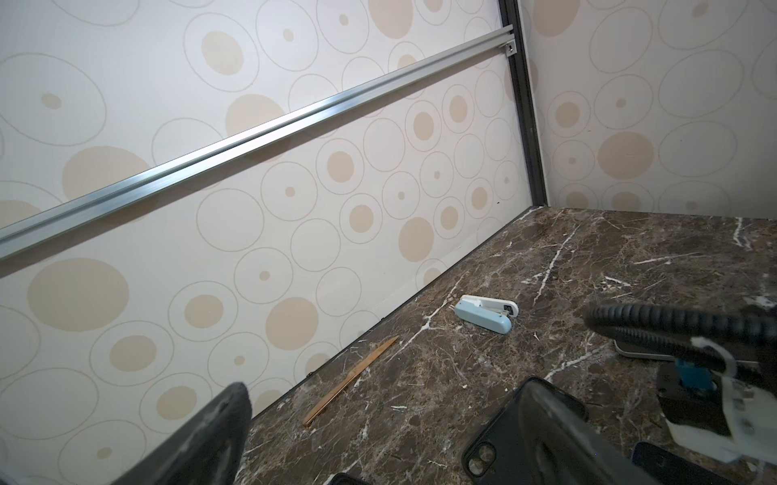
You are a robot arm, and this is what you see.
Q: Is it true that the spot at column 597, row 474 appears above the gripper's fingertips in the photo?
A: No.
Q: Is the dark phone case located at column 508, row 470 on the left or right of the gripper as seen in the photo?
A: Easy: right.
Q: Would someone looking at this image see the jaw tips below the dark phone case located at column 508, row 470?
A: No.
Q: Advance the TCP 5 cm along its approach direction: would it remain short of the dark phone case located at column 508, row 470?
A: yes
